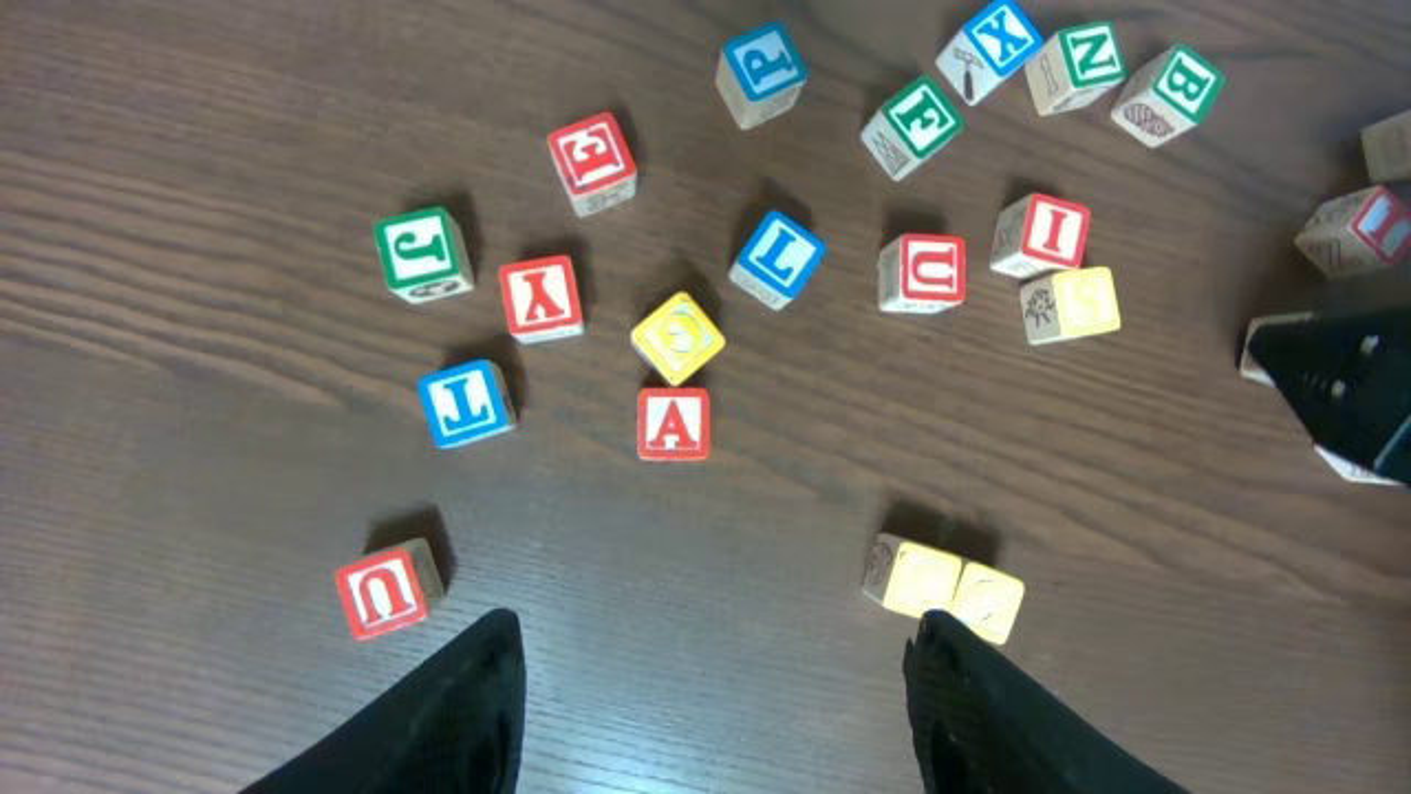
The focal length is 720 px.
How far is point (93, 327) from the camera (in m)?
0.307
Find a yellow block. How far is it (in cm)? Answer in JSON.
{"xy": [677, 340], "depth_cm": 30.7}
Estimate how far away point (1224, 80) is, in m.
0.375
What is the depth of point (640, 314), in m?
0.335
